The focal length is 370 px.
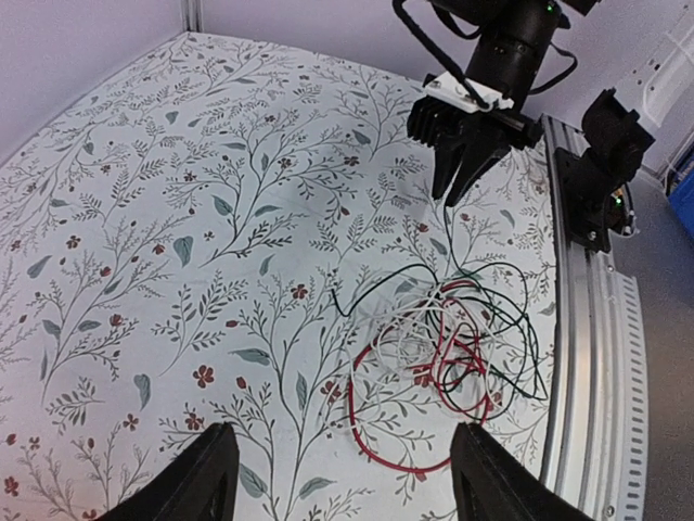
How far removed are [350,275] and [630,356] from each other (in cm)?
31.4

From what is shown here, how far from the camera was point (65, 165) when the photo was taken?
360mm

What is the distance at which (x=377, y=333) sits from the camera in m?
0.293

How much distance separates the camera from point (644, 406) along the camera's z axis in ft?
0.886

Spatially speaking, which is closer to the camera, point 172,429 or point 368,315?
point 172,429

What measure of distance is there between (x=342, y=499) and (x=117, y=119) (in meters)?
0.509

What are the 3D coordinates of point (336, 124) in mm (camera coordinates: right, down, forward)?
(-9, -167, 453)

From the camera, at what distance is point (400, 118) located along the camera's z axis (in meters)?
0.481

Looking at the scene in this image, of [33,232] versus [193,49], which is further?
[193,49]

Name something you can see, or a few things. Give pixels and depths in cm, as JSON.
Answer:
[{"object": "aluminium rail", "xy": [586, 369], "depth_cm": 29.1}]

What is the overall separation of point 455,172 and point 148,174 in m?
0.319

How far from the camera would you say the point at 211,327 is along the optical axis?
10.89 inches

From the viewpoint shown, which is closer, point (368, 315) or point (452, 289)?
point (368, 315)

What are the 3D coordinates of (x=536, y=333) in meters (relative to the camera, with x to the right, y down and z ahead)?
(0.181, 0.073, 0.310)

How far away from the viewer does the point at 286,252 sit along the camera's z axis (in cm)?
32.8

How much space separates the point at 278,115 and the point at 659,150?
69.2cm

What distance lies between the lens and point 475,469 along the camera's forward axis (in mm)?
75

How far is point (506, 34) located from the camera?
23.3cm
